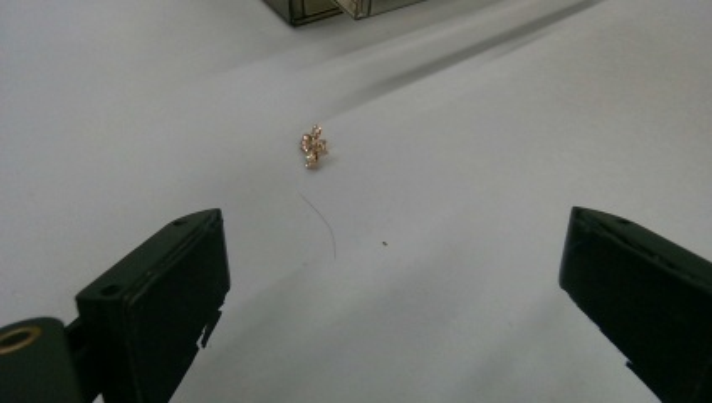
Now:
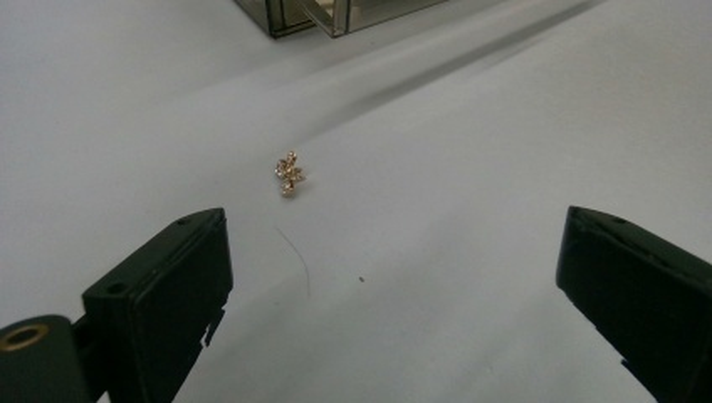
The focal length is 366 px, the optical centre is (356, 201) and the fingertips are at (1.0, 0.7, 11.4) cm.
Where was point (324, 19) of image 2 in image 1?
[348, 2]
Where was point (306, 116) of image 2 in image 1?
[327, 96]
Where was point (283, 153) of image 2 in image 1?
[307, 127]
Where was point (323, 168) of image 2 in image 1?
[344, 144]
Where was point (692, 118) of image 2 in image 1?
[694, 106]
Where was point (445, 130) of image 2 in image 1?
[460, 112]
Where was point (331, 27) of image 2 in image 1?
[355, 9]
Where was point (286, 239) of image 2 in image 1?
[311, 206]
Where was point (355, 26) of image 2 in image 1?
[376, 9]
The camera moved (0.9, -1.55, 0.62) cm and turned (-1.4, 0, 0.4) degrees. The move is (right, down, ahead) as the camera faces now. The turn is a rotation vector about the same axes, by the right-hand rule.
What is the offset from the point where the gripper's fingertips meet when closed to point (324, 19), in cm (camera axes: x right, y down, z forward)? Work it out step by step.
Match in image 1: (348, 2)
Lens distortion: small
With the camera's turn undone = (348, 2) rotated by (1.4, 0, -0.4) degrees = (346, -10)
Disparity in y = -10 - 19 = -29 px
Pixels from centre = -10 - 201 = -211 px
Depth = (focal length * move down - pixels from centre * move ahead) / disparity = (366 * (-1.55) - (-211) * 0.62) / (-29) = (-567.3 - (-130.82)) / (-29) = -436.48 / (-29) = 15.1 cm
Right of the camera = (x - centre x) * depth / focal length = (324 - 356) * 15.1 / 366 = -1.3 cm
Down from the camera = (y - centre y) * depth / focal length = (19 - 201) * 15.1 / 366 = -7.5 cm
From the fingertips = (right, down, depth) - fingertips = (-1.3, -7.5, 15.1) - (1.0, 0.7, 11.4) = (-2.3, -8.2, 3.7) cm
Between the fingers? no
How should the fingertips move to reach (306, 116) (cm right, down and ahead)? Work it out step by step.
Match in image 1: (327, 96)
Lens distortion: small
With the camera's turn undone = (327, 96) rotated by (1.4, 0, -0.4) degrees = (326, 86)
Disparity in y = 86 - 116 = -30 px
Pixels from centre = 86 - 201 = -115 px
Depth = (focal length * move down - pixels from centre * move ahead) / disparity = (366 * (-1.55) - (-115) * 0.62) / (-30) = (-567.3 - (-71.3)) / (-30) = -496 / (-30) = 16.5 cm
Right of the camera = (x - centre x) * depth / focal length = (306 - 356) * 16.5 / 366 = -2.3 cm
Down from the camera = (y - centre y) * depth / focal length = (116 - 201) * 16.5 / 366 = -3.8 cm
From the fingertips = (right, down, depth) - fingertips = (-2.3, -3.8, 16.5) - (1.0, 0.7, 11.4) = (-3.3, -4.5, 5.1) cm
Between the fingers? no
